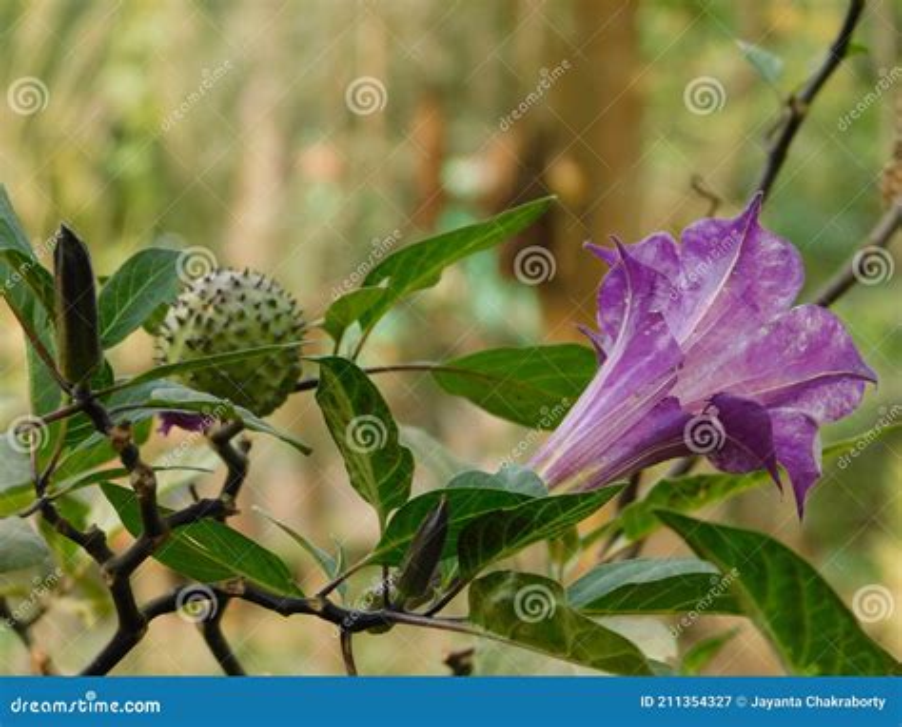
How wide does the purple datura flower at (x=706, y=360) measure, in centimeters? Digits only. 11.2
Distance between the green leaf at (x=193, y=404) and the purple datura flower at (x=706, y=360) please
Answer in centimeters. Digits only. 18.8
